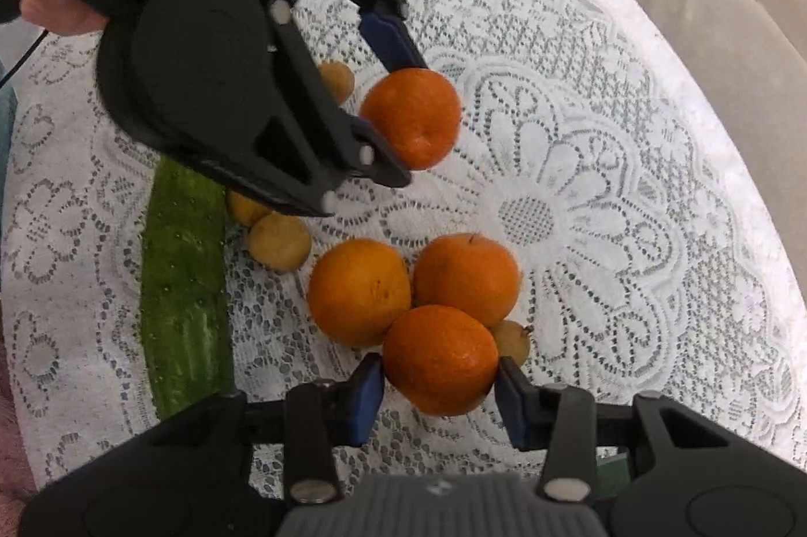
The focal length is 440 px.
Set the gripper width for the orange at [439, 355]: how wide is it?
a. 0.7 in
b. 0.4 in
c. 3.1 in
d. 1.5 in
d
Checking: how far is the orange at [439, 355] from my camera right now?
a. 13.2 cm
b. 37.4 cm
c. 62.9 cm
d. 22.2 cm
a
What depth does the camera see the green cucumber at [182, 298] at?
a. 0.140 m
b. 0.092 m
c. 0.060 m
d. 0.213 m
a
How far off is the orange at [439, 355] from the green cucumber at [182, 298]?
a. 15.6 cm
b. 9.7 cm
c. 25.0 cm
b
